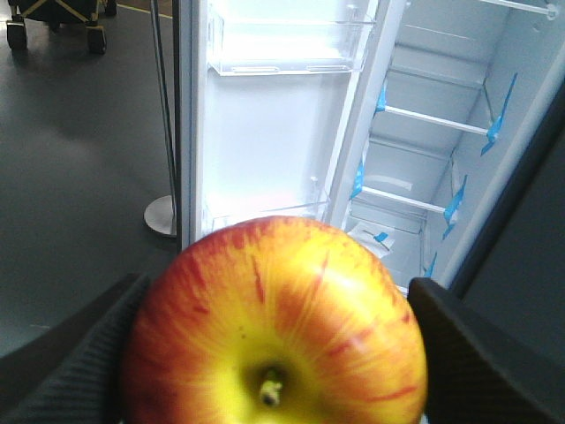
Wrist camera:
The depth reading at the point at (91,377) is 0.08 m.
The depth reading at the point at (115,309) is 0.09 m.
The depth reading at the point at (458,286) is 1.16 m.
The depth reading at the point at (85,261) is 1.74 m.
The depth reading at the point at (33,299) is 1.58 m.
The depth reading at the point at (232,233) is 0.10 m.
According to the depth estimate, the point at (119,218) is 1.97 m from the camera.
